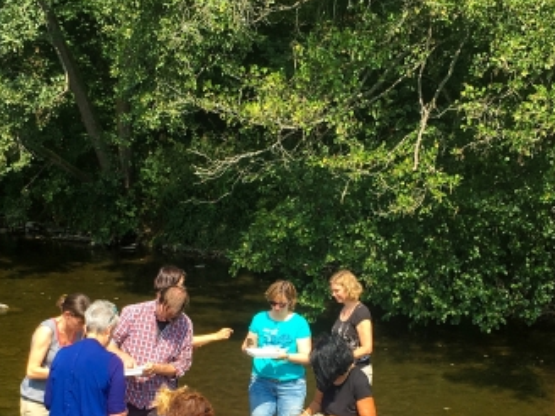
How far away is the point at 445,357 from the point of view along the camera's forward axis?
13.3 m

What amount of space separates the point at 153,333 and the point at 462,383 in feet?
19.0

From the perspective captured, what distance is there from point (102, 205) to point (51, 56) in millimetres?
3212

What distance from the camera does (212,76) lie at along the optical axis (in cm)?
1685

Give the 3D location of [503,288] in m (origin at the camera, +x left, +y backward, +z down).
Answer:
(-3.16, -13.90, 1.13)

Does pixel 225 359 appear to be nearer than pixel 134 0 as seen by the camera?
Yes

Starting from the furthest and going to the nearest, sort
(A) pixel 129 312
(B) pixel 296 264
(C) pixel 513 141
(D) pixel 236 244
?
(D) pixel 236 244 > (B) pixel 296 264 > (C) pixel 513 141 > (A) pixel 129 312

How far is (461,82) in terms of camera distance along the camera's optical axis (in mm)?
14323

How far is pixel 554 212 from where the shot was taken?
13823 mm

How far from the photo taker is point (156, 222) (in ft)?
69.0

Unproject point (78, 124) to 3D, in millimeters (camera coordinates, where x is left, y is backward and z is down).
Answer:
(4385, -22343, -1813)

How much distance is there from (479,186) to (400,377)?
317 centimetres

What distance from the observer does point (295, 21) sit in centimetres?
1502

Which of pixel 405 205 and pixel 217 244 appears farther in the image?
pixel 217 244

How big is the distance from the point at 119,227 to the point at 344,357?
14554mm

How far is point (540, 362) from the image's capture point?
13.0 metres

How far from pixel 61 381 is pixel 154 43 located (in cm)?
1016

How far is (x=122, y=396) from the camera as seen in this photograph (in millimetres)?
6471

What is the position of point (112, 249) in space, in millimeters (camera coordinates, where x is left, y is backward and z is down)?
(3512, -21251, 897)

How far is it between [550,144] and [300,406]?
5.97m

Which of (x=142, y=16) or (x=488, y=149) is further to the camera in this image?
(x=142, y=16)

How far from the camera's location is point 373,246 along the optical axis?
13.7 meters

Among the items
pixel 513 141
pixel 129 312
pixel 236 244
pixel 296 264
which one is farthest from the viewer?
pixel 236 244
